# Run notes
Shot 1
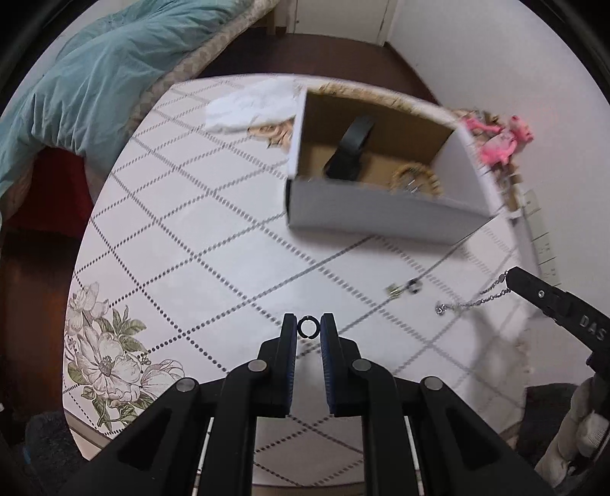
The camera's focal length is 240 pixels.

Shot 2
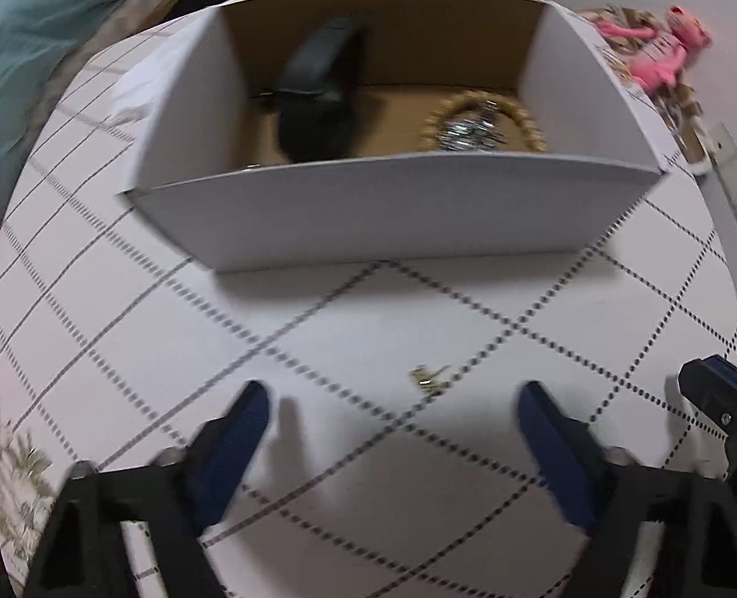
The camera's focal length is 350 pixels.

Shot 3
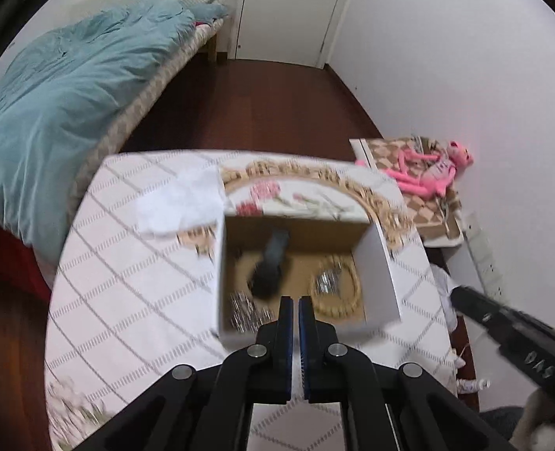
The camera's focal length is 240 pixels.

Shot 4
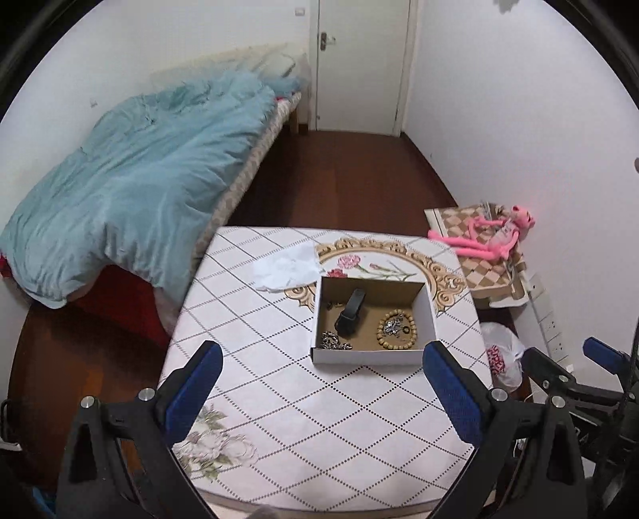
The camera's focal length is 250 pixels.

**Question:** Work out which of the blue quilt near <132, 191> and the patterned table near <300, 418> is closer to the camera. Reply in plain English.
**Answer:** The blue quilt near <132, 191> and the patterned table near <300, 418> differ in depth, and the closer of them is the patterned table.

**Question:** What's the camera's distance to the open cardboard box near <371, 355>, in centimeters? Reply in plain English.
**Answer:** The camera is separated from the open cardboard box near <371, 355> by 30.9 centimetres.

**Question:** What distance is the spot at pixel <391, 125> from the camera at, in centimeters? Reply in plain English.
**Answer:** The depth of the spot at pixel <391, 125> is 205.6 centimetres.

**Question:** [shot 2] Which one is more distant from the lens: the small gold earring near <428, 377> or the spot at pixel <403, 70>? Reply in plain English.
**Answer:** As for the small gold earring near <428, 377> and the spot at pixel <403, 70>, the farther away is the spot at pixel <403, 70>.

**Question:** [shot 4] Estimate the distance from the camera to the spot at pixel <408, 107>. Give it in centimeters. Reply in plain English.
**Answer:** The camera sees the spot at pixel <408, 107> at a depth of 185.0 centimetres.

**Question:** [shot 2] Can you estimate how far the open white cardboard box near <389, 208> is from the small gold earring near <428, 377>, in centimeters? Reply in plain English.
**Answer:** The estimated distance from the open white cardboard box near <389, 208> to the small gold earring near <428, 377> is 6.8 centimetres.

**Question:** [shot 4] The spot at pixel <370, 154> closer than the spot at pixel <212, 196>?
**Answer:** No

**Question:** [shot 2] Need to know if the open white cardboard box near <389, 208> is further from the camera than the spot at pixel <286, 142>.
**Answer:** No

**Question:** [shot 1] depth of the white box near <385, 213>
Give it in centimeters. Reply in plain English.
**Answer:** Measured from the camera, the white box near <385, 213> is 17.1 centimetres away.

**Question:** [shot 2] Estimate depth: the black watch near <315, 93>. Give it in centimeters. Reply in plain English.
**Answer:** The estimated depth of the black watch near <315, 93> from the camera is 12.4 centimetres.

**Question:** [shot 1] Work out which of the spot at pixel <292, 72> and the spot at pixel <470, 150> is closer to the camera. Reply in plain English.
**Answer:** Between the spot at pixel <292, 72> and the spot at pixel <470, 150>, the lens is nearest to the spot at pixel <470, 150>.

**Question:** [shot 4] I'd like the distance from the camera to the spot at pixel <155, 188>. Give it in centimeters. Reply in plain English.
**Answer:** The scene depth at the spot at pixel <155, 188> is 39.6 centimetres.

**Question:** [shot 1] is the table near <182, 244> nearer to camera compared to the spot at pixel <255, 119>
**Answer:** Yes

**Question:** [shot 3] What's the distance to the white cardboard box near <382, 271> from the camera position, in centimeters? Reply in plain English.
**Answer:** The depth of the white cardboard box near <382, 271> is 24.2 centimetres.

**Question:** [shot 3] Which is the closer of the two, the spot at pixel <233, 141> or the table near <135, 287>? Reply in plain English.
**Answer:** When the spot at pixel <233, 141> and the table near <135, 287> are compared by distance to the camera, the closer is the table near <135, 287>.

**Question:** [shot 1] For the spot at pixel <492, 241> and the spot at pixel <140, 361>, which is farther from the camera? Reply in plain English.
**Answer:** Given the spot at pixel <492, 241> and the spot at pixel <140, 361>, the farther one from the lens is the spot at pixel <492, 241>.

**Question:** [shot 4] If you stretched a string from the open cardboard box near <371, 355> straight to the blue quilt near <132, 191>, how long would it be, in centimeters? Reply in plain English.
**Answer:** From the open cardboard box near <371, 355> to the blue quilt near <132, 191> it is 52.9 centimetres.

